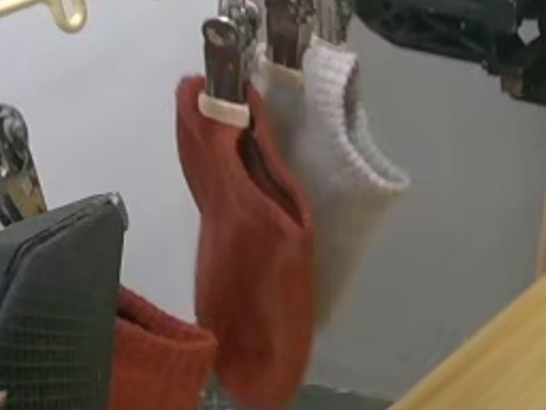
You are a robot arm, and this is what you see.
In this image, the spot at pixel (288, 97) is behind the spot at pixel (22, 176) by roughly 2.3 inches.
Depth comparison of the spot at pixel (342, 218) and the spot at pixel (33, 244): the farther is the spot at pixel (342, 218).
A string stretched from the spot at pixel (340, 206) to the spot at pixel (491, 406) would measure 6.3 inches.
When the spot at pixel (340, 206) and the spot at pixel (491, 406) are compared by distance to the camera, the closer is the spot at pixel (340, 206).
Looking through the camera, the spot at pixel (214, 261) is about 15.4 inches away.
